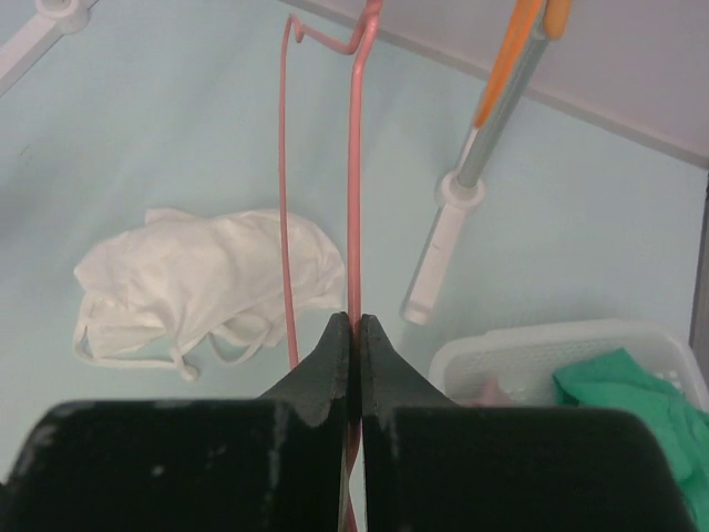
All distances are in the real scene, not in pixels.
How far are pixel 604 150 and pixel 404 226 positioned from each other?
328 millimetres

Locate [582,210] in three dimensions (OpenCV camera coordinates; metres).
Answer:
(0.302, -0.079, 0.584)

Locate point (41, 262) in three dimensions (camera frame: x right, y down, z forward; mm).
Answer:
(-363, -7, 489)

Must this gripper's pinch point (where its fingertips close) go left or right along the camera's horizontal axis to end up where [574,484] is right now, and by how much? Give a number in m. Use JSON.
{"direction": "right", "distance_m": 0.016}

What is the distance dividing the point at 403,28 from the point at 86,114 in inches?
18.32

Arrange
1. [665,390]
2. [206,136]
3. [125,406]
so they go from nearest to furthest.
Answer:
[125,406]
[665,390]
[206,136]

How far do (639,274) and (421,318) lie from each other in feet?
1.013

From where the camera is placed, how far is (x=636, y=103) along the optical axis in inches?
24.48

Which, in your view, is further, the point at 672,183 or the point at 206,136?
the point at 672,183

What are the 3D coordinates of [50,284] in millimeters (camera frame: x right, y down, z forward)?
(-347, 18, 481)

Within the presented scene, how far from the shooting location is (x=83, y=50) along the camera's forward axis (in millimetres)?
592

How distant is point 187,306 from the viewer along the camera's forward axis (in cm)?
46.8

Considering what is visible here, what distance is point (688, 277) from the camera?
0.565 m

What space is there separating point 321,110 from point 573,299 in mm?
414

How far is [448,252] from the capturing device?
52.1 centimetres

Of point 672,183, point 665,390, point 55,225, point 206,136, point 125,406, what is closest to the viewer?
point 125,406

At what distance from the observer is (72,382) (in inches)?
17.68

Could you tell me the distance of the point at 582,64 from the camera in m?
0.603

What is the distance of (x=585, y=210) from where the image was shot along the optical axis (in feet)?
1.917

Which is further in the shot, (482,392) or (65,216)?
(65,216)

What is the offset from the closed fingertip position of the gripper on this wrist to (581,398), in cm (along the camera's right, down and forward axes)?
(21.2, 10.7, 25.9)

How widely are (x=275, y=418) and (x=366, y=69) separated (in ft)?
2.194

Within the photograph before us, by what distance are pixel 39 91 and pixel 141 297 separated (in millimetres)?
341

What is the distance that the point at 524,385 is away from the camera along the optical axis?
1.585ft

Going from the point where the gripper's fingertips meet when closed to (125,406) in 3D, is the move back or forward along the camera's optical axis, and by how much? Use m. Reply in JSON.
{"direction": "back", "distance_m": 0.115}

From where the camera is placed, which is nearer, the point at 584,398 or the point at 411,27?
the point at 584,398

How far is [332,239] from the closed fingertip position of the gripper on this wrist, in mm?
390
